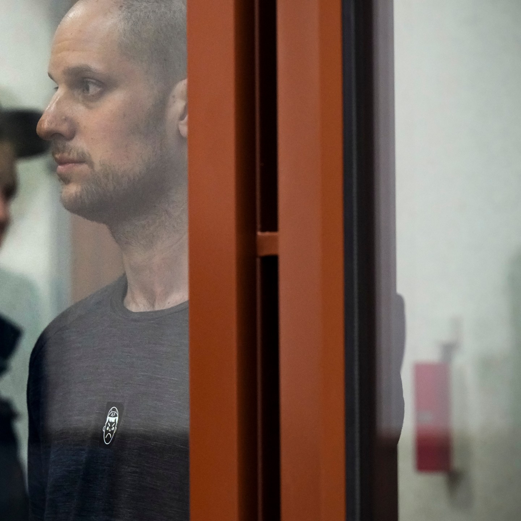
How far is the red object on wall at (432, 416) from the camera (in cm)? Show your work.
Edges: (432, 362), (433, 471)
Actual size: about 10.3 cm
Apparent size = sqrt((433 - 432)^2 + (471 - 362)^2) = 109 px
Focal length: about 4040 px
Depth = focal length * actual size / apparent size = 4040 * 10.3 / 109 = 381.8 cm
